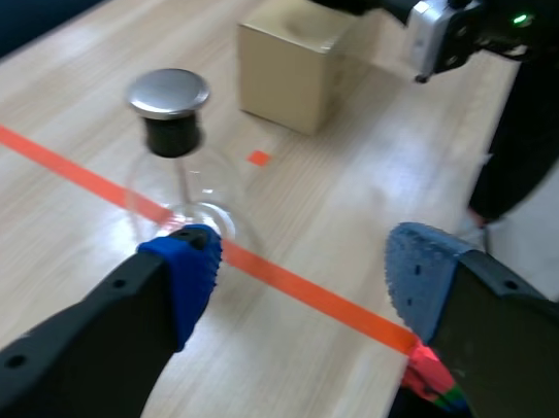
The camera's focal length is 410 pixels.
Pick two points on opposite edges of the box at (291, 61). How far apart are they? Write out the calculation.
Real size: about 13.9 cm
Opposite edges: (248, 112), (336, 11)
Apparent size = sqrt((336 - 248)^2 + (112 - 11)^2) = 134 px
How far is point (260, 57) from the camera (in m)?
0.41
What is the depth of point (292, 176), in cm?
41.4
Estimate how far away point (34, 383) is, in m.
0.06
